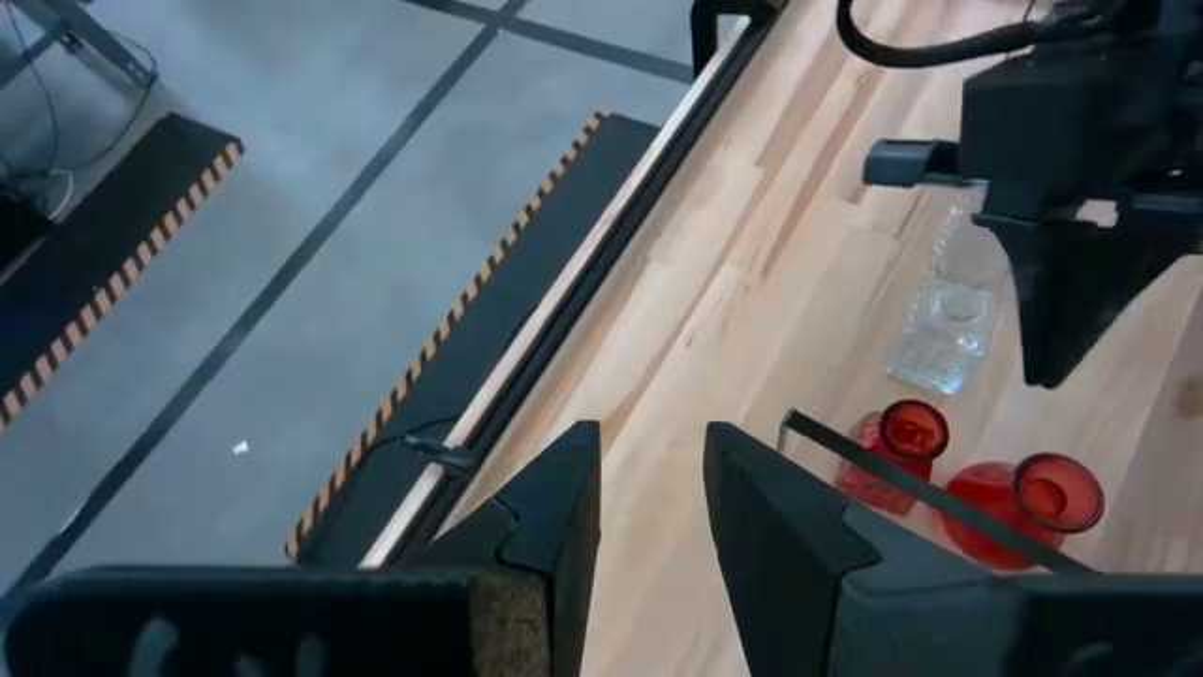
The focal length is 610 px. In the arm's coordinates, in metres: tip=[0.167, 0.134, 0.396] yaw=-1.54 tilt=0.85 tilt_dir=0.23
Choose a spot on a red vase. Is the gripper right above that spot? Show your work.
Red vase: at (1038, 495)
Going straight down, the gripper lands at: (739, 610)
Gap right in the picture ≈ 0.168 m
Gap up in the picture ≈ 0.045 m
Picture right, in the arm's axes = (cos(yaw), sin(yaw)) = (cos(-1.54), sin(-1.54)) = (0.031, -1.000)
Picture up, in the arm's axes = (-sin(yaw), cos(yaw)) = (1.000, 0.031)
Move = gap right × picture right + gap up × picture up = 0.168 × (0.031, -1.000) + 0.045 × (1.000, 0.031) = (0.050, -0.167) m
New position = tip + move = (0.167, 0.134) + (0.050, -0.167) = (0.217, -0.033) m
Distance to move = √(0.050² + (-0.167)²) = 0.174 m
Lined up (within 0.02 m)? 0.174 ≥ 0.02, so no
